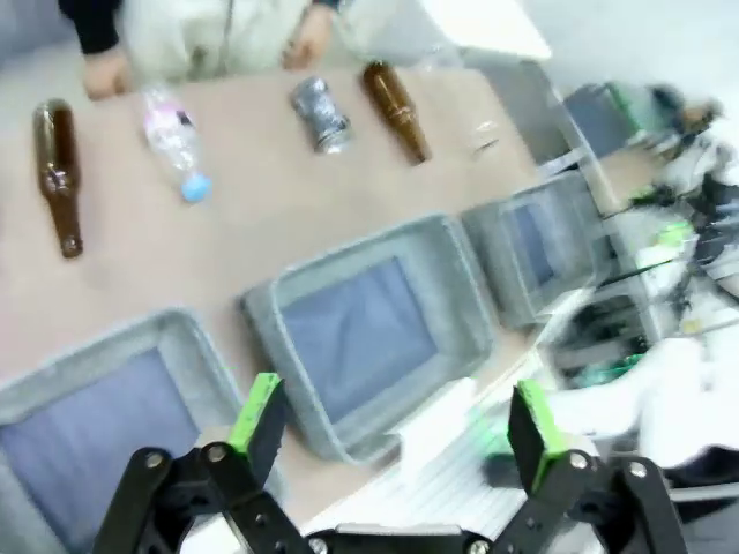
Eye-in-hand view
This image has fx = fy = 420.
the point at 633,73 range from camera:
2.28 m
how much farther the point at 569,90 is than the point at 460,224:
2.04 m
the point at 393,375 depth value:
0.55 m
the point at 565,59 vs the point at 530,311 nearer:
the point at 530,311
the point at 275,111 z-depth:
0.57 m
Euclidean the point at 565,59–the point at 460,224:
2.82 m
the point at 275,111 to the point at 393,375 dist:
0.41 m
